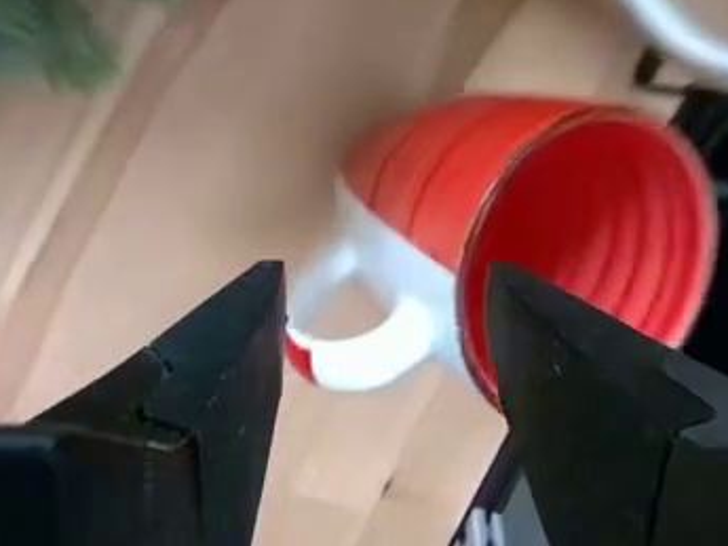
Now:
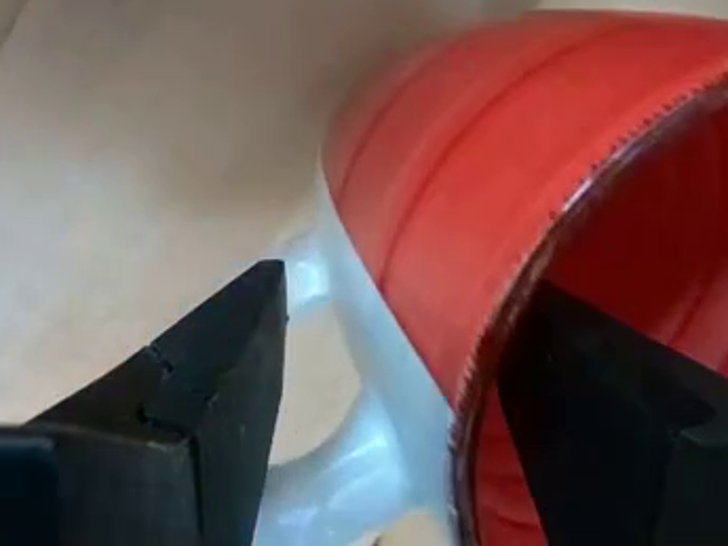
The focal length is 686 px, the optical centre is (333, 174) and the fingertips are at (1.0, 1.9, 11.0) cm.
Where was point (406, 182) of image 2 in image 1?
[409, 196]
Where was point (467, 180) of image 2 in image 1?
[444, 193]
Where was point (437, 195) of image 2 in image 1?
[426, 202]
